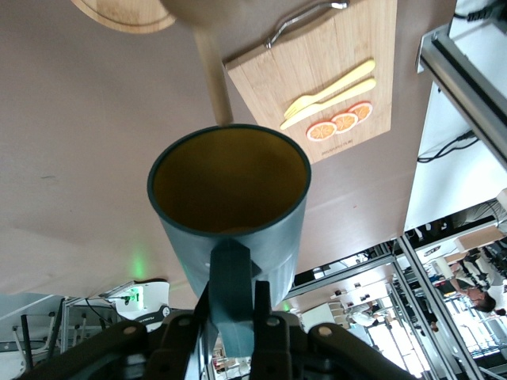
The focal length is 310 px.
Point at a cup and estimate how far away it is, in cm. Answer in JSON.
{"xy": [230, 202], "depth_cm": 22.1}
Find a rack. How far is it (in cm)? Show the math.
Position in the image: (127, 12)
Edge pixels: (89, 17), (173, 17)
Size in the image = 173 − 89 = 84 px
Real size ≈ 8.6 cm
Depth = focal length × real size ÷ size in the image = 310 × 8.6 ÷ 84 = 31.7 cm
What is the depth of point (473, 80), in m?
0.436
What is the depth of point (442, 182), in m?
1.067
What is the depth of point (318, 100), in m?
0.513
